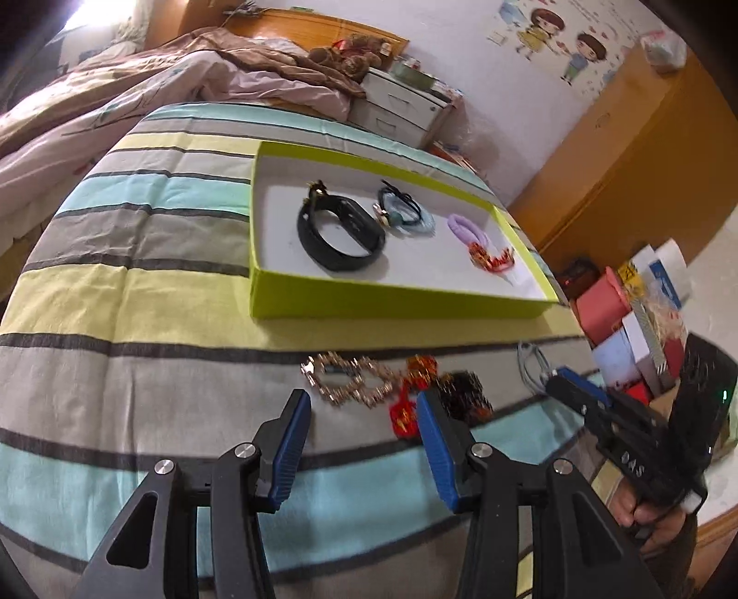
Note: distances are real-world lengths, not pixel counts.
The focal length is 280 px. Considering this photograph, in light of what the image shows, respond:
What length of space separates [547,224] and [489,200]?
701mm

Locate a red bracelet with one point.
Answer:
[490,262]

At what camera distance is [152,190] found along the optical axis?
0.477 feet

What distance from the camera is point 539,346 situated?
9.41 inches

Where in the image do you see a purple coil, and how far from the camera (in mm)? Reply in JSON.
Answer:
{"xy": [466, 228], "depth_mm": 297}

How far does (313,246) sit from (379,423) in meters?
0.11

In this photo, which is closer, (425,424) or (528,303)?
(425,424)

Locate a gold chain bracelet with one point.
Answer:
(346,378)

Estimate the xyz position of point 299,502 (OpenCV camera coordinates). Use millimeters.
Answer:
(-27, 74, 97)

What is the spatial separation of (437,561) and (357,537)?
4.6 cm

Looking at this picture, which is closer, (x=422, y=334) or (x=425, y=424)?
(x=425, y=424)

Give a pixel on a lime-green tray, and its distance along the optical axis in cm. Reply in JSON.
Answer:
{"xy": [392, 302], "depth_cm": 15.5}

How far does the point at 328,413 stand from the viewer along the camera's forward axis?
12.6cm

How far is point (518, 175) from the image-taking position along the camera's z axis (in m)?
1.36

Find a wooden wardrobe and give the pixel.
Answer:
(646, 148)

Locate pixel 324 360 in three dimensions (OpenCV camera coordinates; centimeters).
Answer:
(-2.1, 1.9, 14.0)

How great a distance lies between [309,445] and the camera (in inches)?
4.49

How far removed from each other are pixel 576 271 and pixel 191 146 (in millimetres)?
1147

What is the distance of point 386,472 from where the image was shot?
12.0 centimetres

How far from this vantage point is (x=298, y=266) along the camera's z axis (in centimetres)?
16.5

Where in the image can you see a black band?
(339, 237)

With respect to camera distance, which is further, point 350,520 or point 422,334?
point 422,334

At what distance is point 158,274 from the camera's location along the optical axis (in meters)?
0.12
